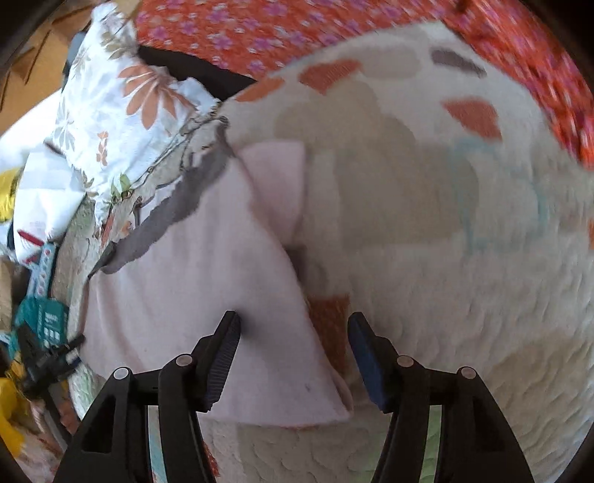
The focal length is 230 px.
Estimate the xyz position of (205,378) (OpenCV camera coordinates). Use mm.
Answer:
(-30, 42, 65)

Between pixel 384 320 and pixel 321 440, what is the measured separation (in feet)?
0.28

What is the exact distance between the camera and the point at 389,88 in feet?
0.56

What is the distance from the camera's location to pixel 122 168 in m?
0.34

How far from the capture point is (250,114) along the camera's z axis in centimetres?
25.2

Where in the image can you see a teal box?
[45,320]

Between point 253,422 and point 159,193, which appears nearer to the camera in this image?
point 253,422

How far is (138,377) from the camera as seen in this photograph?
6.2 centimetres

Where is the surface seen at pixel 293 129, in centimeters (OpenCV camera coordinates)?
(-0.1, -12.6, 20.4)

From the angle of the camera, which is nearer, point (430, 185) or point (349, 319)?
point (349, 319)

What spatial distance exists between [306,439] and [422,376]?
3.65 inches

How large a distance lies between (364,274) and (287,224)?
0.07 metres

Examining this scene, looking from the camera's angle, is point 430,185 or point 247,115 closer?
point 430,185

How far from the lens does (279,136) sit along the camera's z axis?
0.689 ft

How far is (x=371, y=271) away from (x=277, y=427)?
11.8 cm

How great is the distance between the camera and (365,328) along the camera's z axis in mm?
95

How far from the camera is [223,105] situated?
309 mm

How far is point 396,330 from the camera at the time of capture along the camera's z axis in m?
0.12
